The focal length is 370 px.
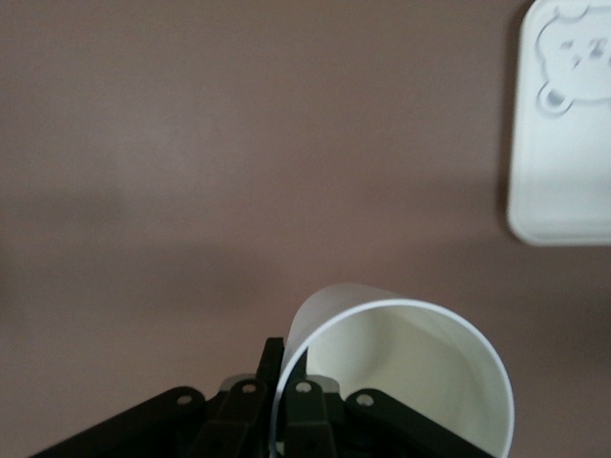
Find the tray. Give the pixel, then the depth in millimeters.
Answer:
(563, 142), 335 millimeters

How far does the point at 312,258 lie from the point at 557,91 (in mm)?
269

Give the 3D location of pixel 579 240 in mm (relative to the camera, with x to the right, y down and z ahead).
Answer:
(256, 7, 346)

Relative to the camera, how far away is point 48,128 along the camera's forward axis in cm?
36.1

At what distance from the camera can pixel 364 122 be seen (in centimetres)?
34.5

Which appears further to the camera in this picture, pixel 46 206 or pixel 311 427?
pixel 46 206

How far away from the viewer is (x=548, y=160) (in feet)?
1.112

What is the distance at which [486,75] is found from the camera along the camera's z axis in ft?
1.087

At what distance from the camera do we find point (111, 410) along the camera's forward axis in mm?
416

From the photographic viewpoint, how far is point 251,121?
0.350m

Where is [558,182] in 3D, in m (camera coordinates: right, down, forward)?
(0.233, -0.047, 0.342)

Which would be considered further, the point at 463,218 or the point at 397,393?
the point at 463,218

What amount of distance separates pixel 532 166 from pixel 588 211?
0.229 ft

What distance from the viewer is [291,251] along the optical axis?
371 mm

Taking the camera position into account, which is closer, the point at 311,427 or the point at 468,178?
the point at 311,427

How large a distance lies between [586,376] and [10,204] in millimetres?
620

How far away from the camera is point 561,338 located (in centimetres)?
37.3

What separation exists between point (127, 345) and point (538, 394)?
1.450 ft
